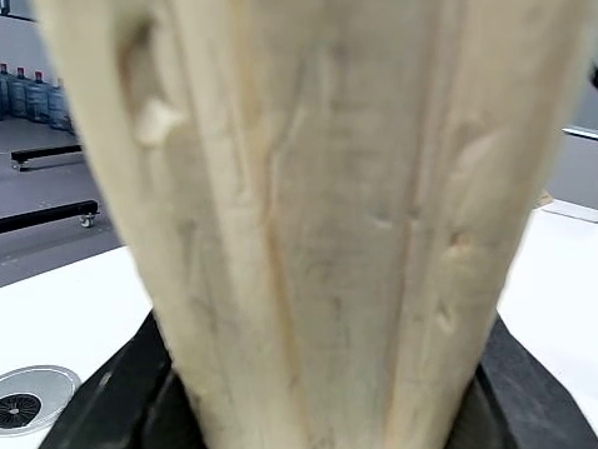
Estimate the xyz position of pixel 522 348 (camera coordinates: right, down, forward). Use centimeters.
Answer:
(3.7, 2.1, 5.9)

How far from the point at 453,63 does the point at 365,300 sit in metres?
0.03

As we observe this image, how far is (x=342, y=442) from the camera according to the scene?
6.1 cm

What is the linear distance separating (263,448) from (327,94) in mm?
57

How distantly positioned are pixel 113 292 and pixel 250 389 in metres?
0.36

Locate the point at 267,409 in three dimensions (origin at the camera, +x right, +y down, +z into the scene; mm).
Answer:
(-5, 29, 59)

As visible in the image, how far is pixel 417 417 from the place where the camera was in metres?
0.06

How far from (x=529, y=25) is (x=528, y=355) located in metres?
0.05

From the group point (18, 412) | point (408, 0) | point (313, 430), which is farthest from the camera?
point (18, 412)

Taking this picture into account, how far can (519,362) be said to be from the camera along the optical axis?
0.184 feet

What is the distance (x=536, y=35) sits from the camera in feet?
0.12

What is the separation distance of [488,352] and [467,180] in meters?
0.03

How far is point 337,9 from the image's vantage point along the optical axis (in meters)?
0.04

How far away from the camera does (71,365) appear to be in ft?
0.92

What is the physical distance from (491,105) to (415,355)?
0.115 feet

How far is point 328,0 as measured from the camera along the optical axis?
0.04m

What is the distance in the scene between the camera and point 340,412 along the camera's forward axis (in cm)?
5.8

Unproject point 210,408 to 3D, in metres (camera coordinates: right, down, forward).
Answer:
(-0.014, 0.030, 0.061)

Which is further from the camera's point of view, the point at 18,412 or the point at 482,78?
the point at 18,412

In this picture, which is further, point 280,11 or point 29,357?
point 29,357

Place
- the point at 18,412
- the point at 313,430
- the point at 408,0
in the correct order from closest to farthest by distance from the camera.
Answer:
the point at 408,0
the point at 313,430
the point at 18,412

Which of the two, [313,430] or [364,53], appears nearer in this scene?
[364,53]

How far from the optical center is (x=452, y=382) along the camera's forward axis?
55 mm
